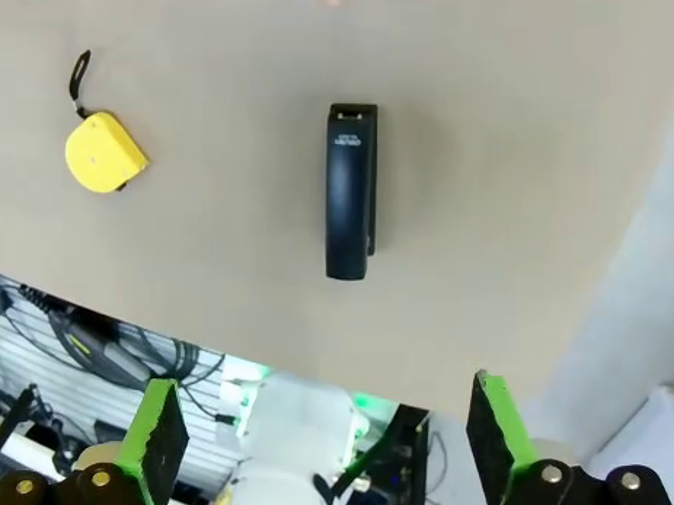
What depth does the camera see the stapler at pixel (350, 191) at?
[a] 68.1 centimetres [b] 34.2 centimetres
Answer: b
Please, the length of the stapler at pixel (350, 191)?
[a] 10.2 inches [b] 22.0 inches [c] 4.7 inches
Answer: c
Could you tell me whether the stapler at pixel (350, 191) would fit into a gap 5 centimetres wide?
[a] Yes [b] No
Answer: a
